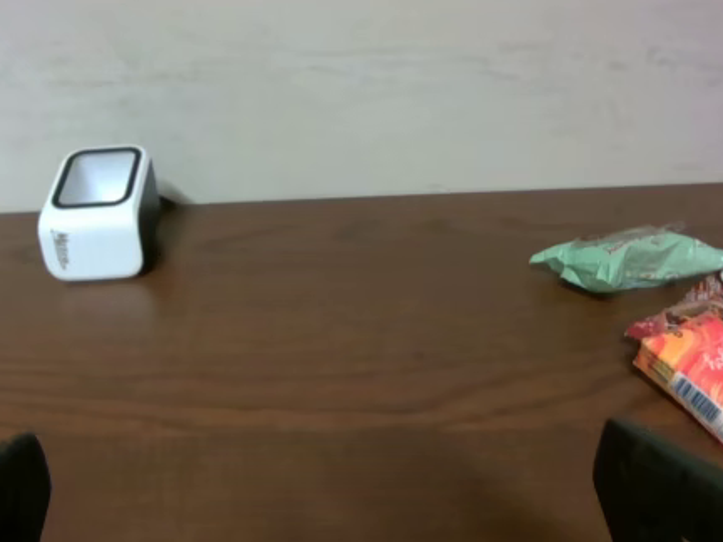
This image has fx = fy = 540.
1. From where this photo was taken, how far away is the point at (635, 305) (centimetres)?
Maybe 43.0cm.
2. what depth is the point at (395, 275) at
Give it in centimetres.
I'd say 47.1cm.
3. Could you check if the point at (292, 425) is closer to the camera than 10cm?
No
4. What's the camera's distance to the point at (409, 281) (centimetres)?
Somewhere near 46.3cm.
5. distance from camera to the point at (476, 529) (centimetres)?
Close to 26.7cm.
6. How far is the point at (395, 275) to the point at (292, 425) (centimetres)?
18.7cm or so.
